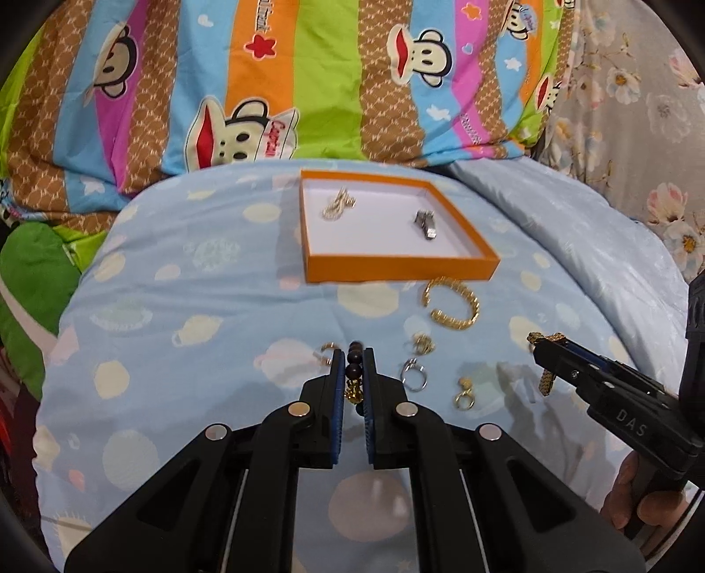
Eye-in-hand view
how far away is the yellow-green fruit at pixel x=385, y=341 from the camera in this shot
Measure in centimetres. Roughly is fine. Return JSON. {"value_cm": null}
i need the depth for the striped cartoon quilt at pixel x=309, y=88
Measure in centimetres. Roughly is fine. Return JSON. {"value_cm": 43}
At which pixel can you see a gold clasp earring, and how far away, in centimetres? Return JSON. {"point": [465, 392], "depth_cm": 18}
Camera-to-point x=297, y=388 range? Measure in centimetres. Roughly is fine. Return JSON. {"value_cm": 17}
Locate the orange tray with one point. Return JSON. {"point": [397, 269]}
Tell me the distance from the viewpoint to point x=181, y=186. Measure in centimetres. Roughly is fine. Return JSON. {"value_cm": 35}
